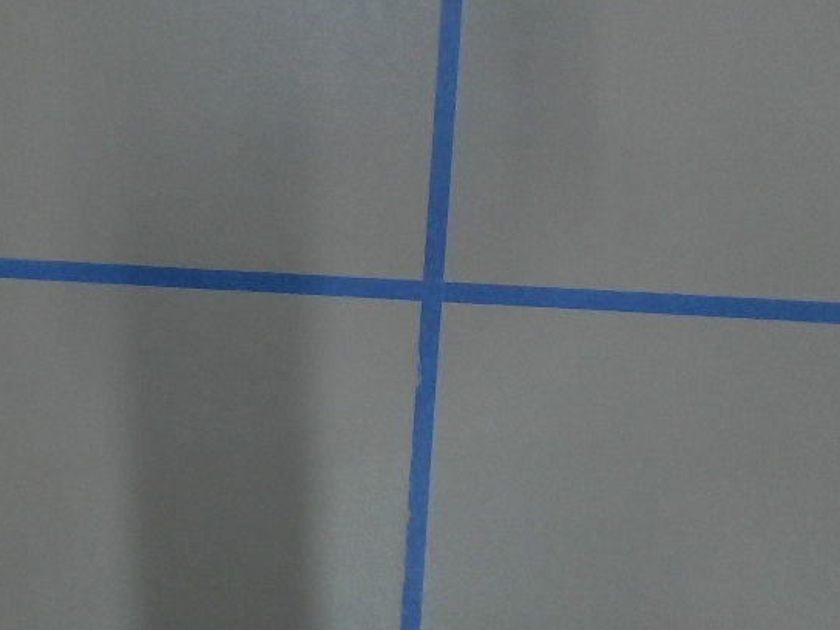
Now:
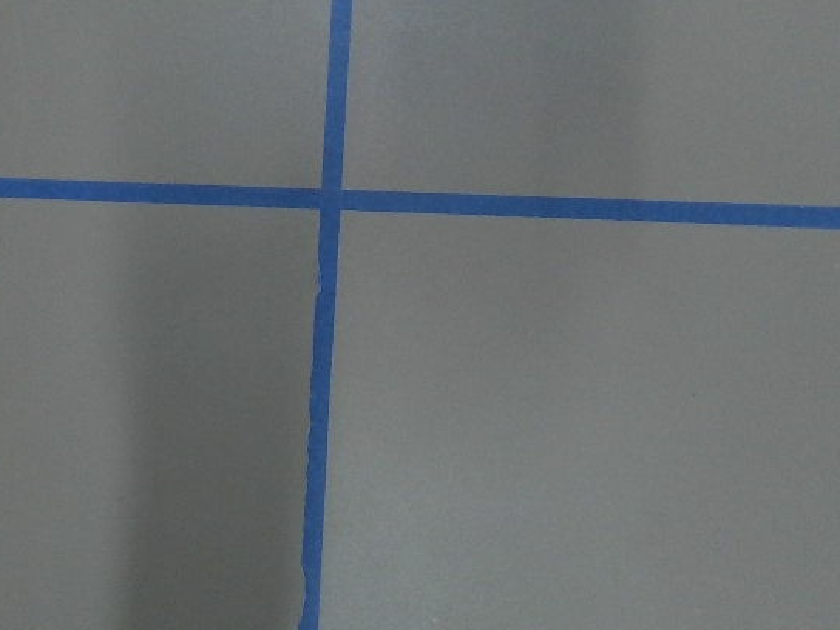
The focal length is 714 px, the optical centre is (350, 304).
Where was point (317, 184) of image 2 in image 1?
[419, 276]
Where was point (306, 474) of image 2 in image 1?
[404, 563]
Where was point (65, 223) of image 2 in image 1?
[160, 309]
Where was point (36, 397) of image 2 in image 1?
[129, 485]
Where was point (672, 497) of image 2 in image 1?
[762, 585]
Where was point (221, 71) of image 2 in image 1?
[321, 159]
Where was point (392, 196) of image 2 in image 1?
[494, 289]
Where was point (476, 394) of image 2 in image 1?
[574, 485]
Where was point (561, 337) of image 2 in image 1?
[659, 430]
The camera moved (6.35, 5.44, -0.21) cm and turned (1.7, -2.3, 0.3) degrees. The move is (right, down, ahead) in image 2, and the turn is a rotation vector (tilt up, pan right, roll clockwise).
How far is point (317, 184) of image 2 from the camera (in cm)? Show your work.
Match in image 1: (419, 276)
Lens distortion: small
Without the rotation = (419, 276) rotated by (-1.7, 2.3, -0.3) degrees = (448, 297)
Disparity in x = 448 − 317 = 131 px
Pixels from centre = 448 − 350 = 98 px
Depth = (focal length × move right − pixels from centre × move ahead) ÷ disparity = (714 × 6.35 − 98 × (-0.21)) ÷ 131 = (4533.9 − (-20.58)) ÷ 131 = 4554.48 ÷ 131 = 34.8 cm
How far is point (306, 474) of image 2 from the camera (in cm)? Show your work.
Match in image 1: (404, 563)
Lens distortion: small
Without the rotation = (404, 563) rotated by (-1.7, 2.3, -0.3) degrees = (435, 588)
Disparity in x = 435 − 306 = 129 px
Pixels from centre = 435 − 350 = 85 px
Depth = (focal length × move right − pixels from centre × move ahead) ÷ disparity = (714 × 6.35 − 85 × (-0.21)) ÷ 129 = (4533.9 − (-17.85)) ÷ 129 = 4551.75 ÷ 129 = 35.3 cm
